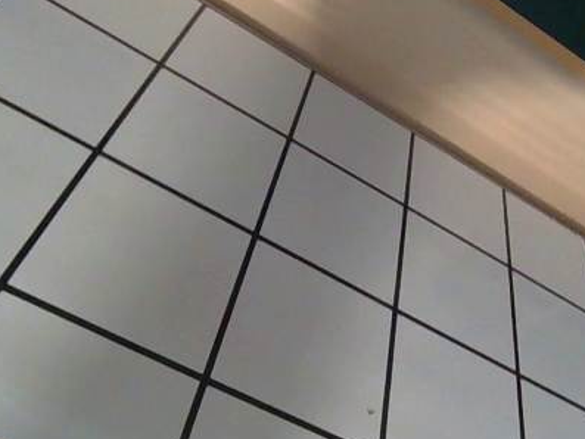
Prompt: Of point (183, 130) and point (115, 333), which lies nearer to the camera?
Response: Point (115, 333) is closer to the camera.

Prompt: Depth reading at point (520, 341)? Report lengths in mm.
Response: Approximately 403 millimetres.

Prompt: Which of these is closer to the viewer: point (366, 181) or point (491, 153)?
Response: Going with point (366, 181).

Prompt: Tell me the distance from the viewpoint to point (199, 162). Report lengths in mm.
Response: Roughly 357 millimetres.

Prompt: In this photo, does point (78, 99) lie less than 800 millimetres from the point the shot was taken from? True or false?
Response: True.

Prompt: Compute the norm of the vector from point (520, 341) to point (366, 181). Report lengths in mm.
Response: I get 157 millimetres.

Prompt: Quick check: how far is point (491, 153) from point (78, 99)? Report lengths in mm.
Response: About 369 millimetres.

